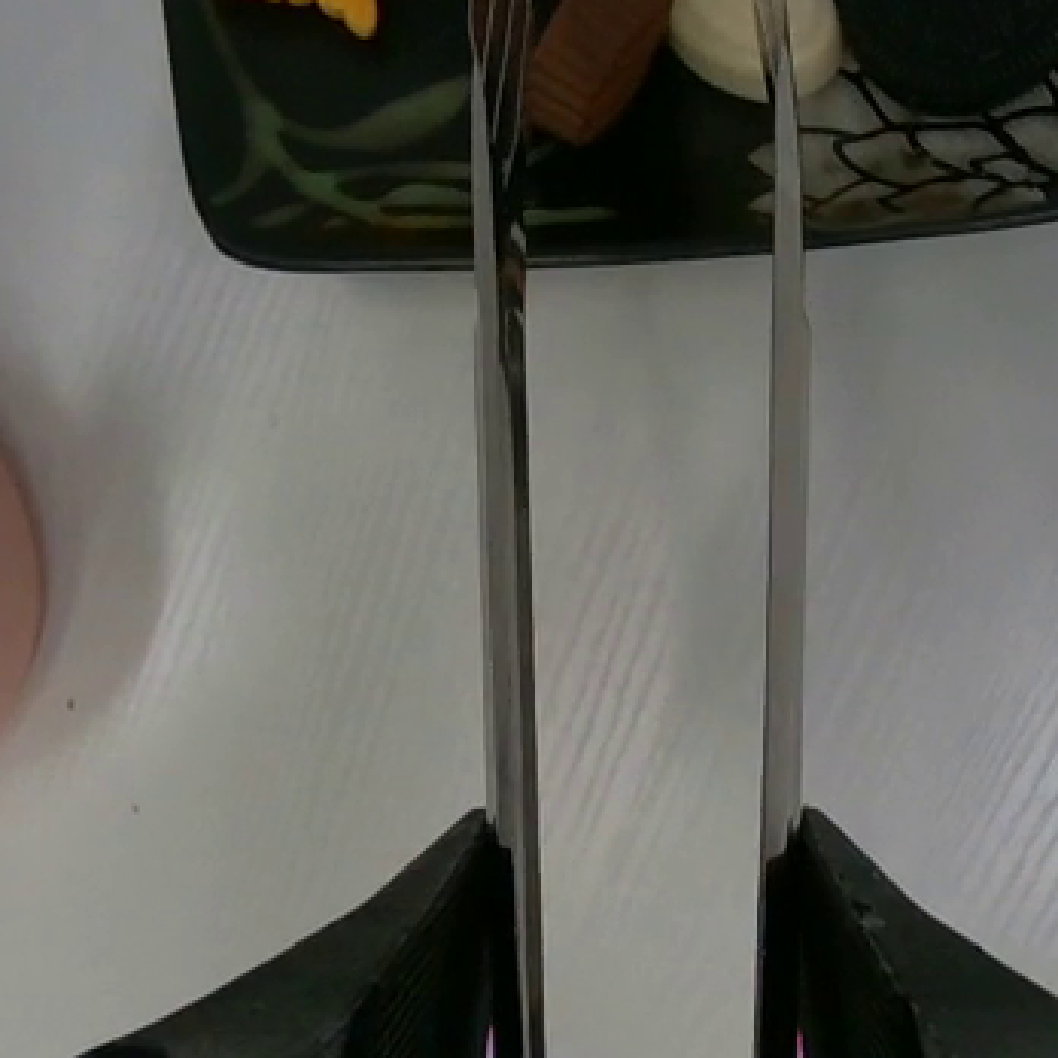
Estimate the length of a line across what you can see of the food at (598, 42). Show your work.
Actual size ≈ 2.0 cm
Edges: (553, 17), (646, 69)
Apparent size = sqrt((646 - 553)^2 + (69 - 17)^2) = 107 px
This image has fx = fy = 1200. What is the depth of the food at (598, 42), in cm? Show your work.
Depth = focal length * actual size / apparent size = 1200 * 2.0 / 107 = 22.4 cm
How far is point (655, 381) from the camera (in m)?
0.257
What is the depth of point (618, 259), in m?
0.229
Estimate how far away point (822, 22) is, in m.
0.225
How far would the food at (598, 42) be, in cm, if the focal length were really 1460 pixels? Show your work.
Depth = focal length * actual size / apparent size = 1460 * 2.0 / 107 = 27.3 cm
